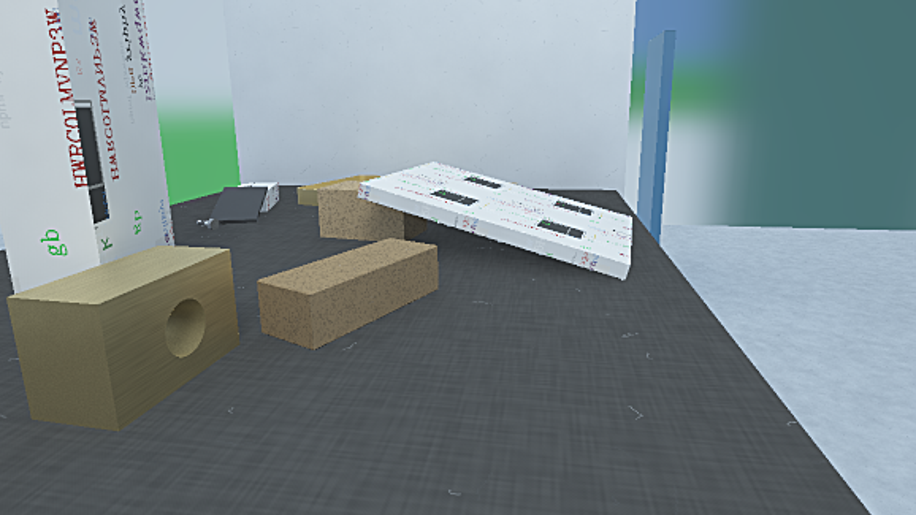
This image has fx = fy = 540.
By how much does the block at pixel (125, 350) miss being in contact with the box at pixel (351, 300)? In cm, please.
1.5
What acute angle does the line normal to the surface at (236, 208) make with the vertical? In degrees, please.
20
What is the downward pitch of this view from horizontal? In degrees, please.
16
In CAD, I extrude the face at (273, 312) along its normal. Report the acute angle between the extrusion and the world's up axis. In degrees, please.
90
